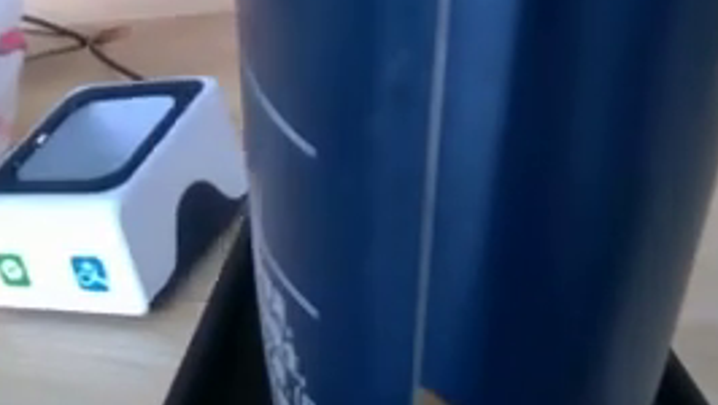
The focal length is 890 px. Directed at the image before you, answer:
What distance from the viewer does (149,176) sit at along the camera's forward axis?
0.352 metres

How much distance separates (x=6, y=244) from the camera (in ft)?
1.173

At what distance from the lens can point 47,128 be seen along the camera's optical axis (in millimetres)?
403

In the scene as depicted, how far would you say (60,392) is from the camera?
33.1cm

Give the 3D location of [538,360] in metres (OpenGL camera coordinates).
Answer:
(0.011, -0.010, -0.056)

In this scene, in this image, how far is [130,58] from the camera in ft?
2.300

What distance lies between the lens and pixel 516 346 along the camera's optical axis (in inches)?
2.17

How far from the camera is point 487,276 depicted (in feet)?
0.173

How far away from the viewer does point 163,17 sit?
2.519 feet

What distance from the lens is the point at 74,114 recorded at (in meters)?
0.406
